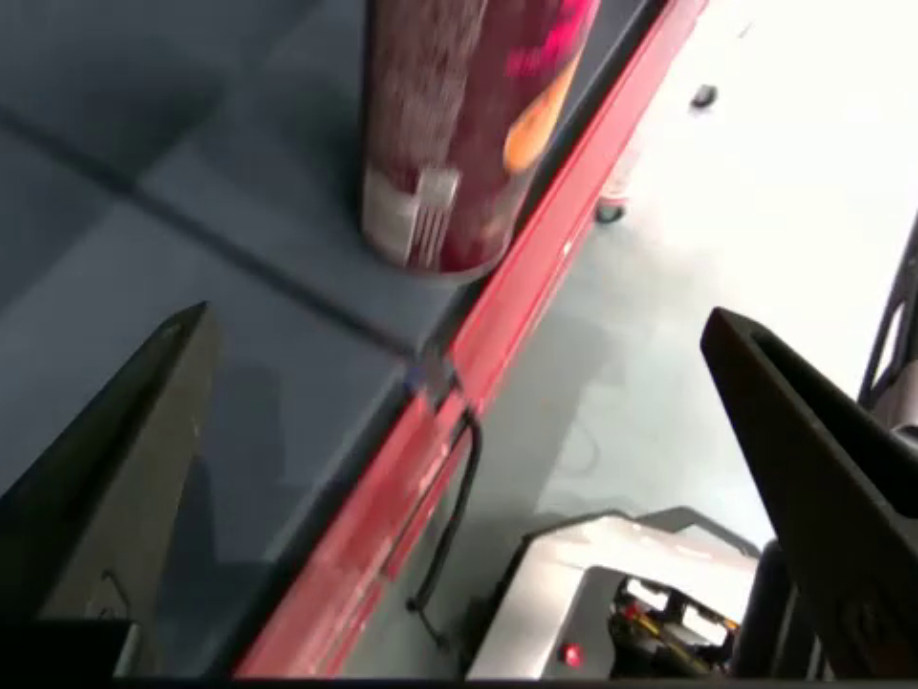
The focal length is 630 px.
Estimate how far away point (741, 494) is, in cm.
122.1
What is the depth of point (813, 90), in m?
1.707
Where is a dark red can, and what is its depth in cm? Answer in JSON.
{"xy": [471, 58], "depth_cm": 16.2}
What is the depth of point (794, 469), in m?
0.096
